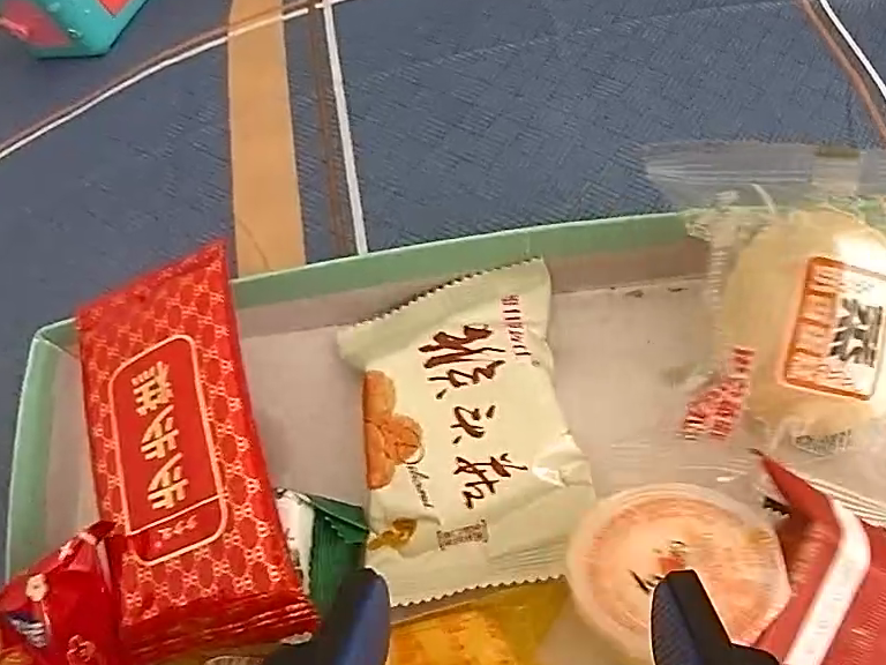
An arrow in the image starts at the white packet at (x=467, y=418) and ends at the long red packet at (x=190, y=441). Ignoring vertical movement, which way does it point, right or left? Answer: left
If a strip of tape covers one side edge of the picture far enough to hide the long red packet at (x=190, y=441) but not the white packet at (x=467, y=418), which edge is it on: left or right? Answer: left
